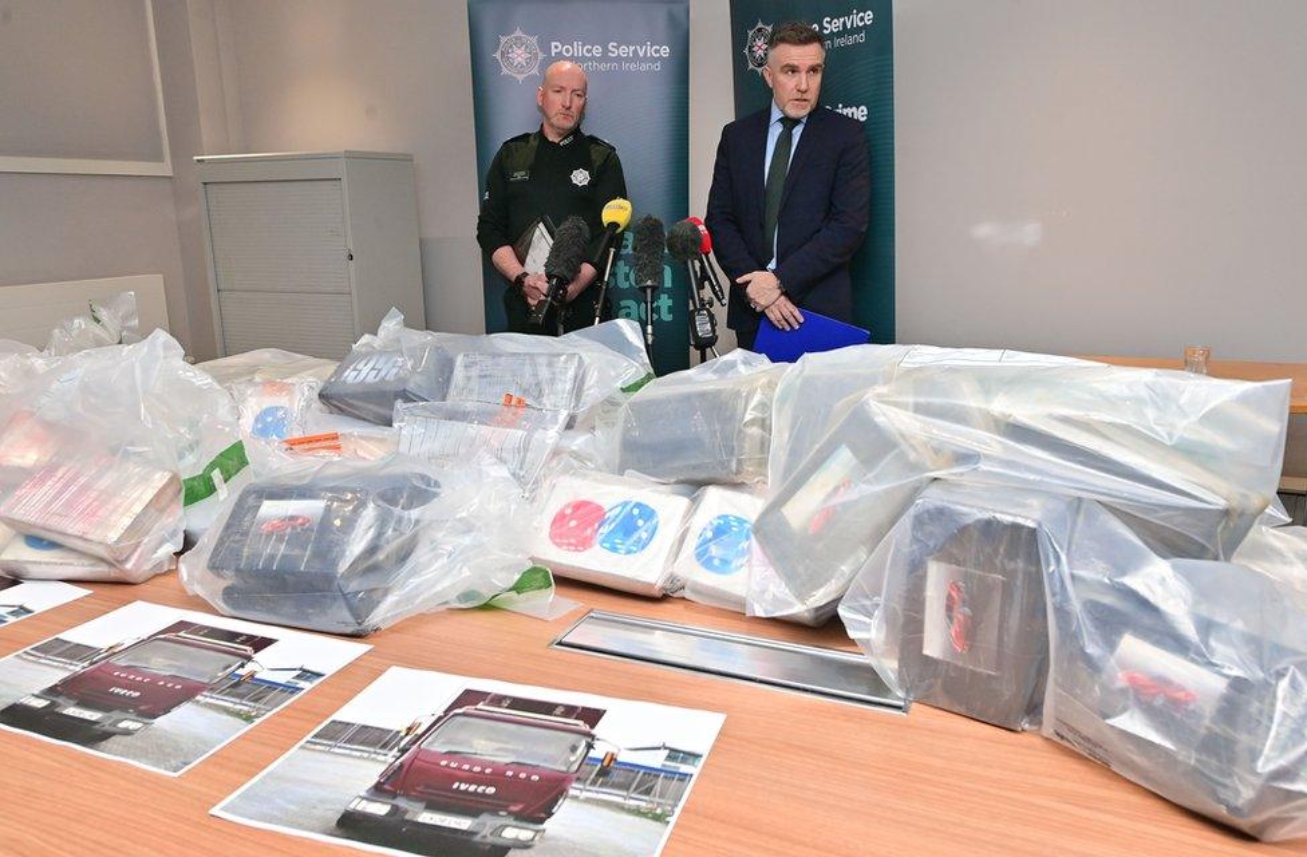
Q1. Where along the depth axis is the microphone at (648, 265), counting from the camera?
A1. Its depth is about 2.8 m.

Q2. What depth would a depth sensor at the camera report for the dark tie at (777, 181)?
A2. It's 3.6 m away.

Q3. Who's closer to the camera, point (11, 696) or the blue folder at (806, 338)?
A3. Point (11, 696) is nearer the lens.

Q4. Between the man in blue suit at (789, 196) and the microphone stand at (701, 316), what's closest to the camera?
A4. The microphone stand is the nearer one.

